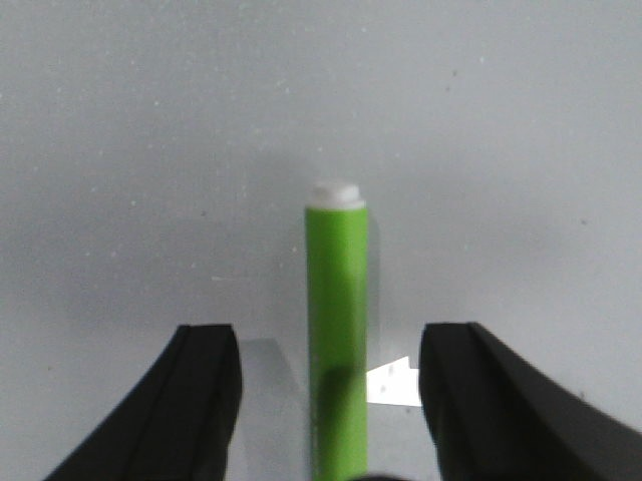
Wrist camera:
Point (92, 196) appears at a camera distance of 134 millimeters.
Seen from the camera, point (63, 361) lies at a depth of 140 millimeters.
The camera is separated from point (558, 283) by 136 millimeters.
